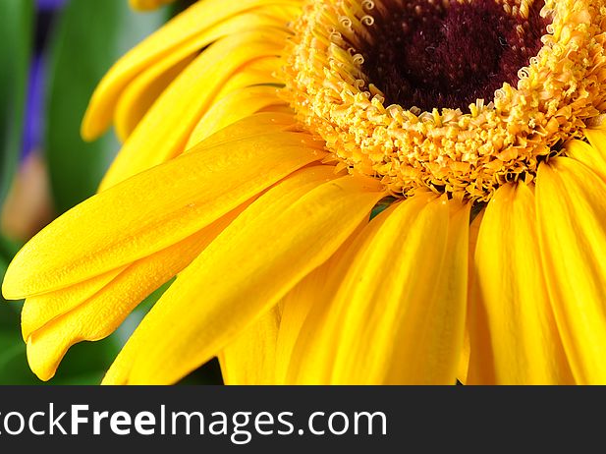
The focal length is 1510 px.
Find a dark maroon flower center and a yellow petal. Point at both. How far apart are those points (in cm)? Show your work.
Dark maroon flower center: pixel (451, 50), depth ≈ 14.5 cm
Yellow petal: pixel (155, 208), depth ≈ 12.7 cm
Gap in the image plane ≈ 2.9 cm
Depth gap = 14.5 - 12.7 = 1.8 cm
Straight-line distance = √(gap in the image plane² + depth gap²) = √(2.9² + 1.8²) = 3.4 cm
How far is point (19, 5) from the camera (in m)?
0.174
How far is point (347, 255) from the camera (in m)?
0.125
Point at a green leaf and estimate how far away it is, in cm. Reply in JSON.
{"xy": [110, 23], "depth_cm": 18.3}
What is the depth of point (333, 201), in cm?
12.7
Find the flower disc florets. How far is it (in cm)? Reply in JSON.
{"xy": [457, 48], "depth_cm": 14.5}
